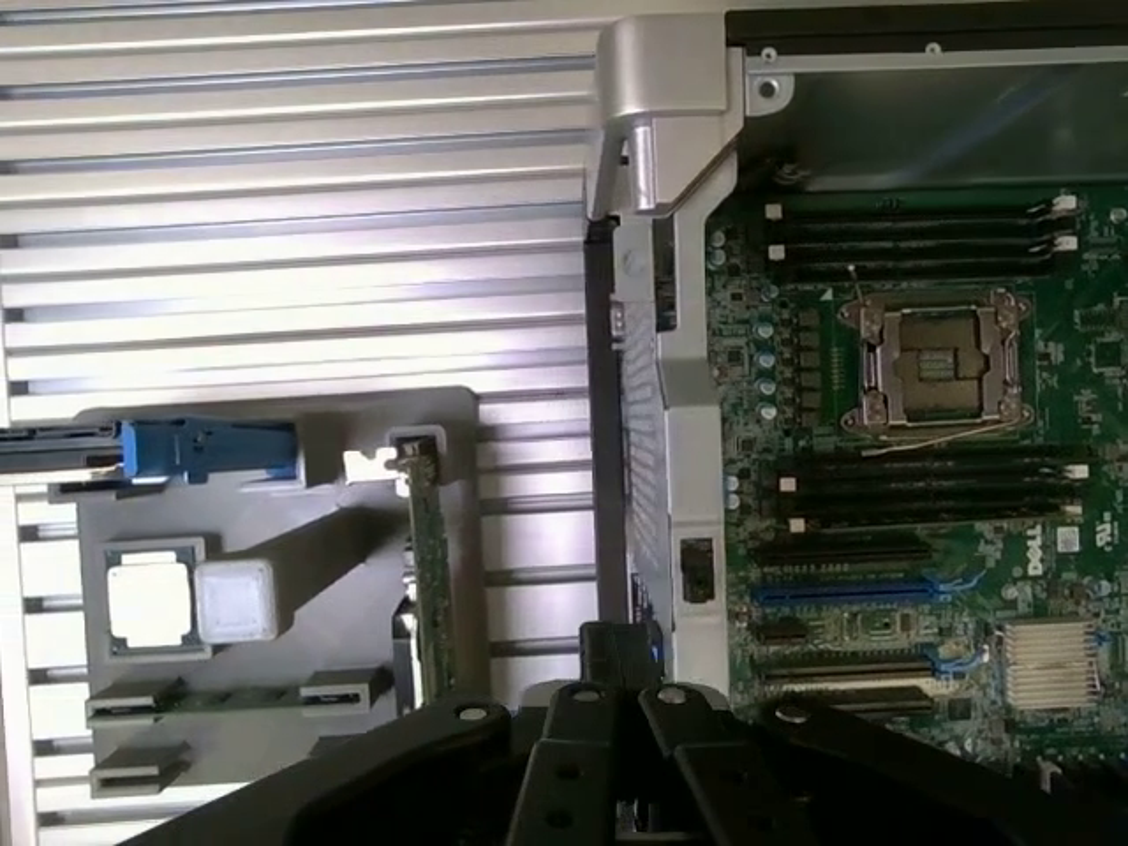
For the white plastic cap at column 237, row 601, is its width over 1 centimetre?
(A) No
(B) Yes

(B) Yes

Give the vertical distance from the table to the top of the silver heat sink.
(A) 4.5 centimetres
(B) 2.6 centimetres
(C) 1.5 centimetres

(B) 2.6 centimetres

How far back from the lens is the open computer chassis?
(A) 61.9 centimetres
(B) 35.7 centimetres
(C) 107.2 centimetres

(B) 35.7 centimetres

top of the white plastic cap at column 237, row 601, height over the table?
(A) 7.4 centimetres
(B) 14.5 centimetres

(B) 14.5 centimetres

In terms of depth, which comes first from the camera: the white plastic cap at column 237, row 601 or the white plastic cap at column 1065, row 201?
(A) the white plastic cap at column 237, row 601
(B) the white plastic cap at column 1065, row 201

(A) the white plastic cap at column 237, row 601

